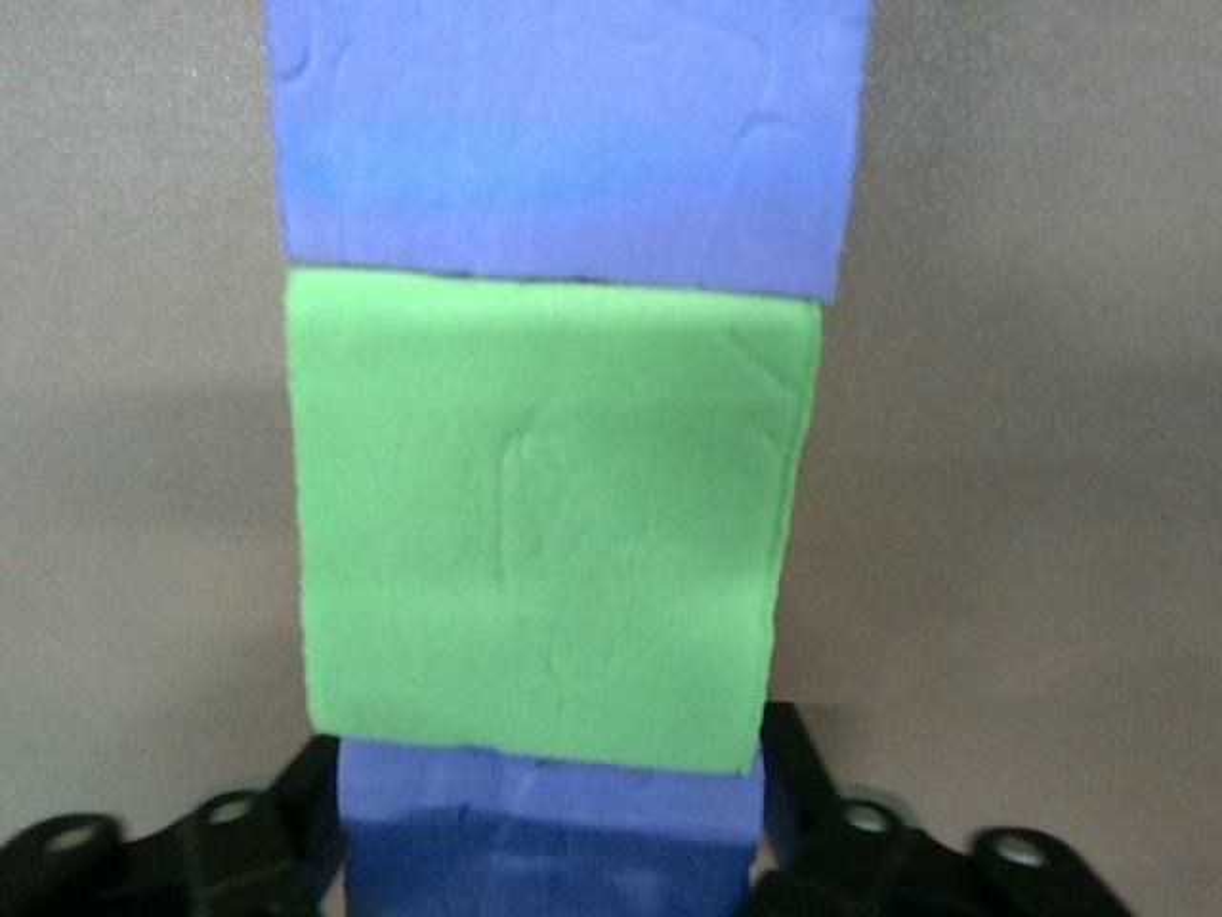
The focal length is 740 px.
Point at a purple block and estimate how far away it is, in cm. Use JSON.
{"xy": [625, 142], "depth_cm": 7.5}
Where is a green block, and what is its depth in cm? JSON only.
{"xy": [545, 469], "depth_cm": 8.4}
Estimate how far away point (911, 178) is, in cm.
12.5
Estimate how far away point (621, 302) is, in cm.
7.9
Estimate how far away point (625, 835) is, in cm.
9.8
